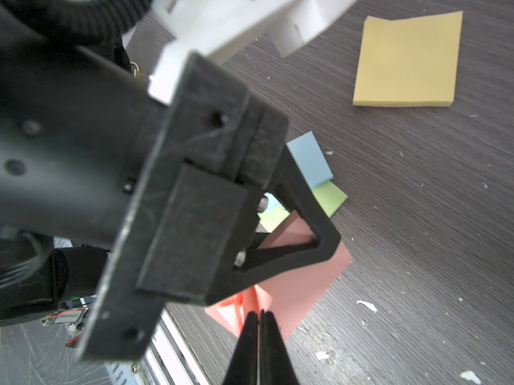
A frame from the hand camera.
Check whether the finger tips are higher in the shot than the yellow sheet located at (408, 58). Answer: no
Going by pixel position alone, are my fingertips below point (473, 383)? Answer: no
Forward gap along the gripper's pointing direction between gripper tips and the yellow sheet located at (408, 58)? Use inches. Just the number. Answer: 6.4
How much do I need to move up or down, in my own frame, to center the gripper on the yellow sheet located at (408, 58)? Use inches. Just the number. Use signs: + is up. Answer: +4.0
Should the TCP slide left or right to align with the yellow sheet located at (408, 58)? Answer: right
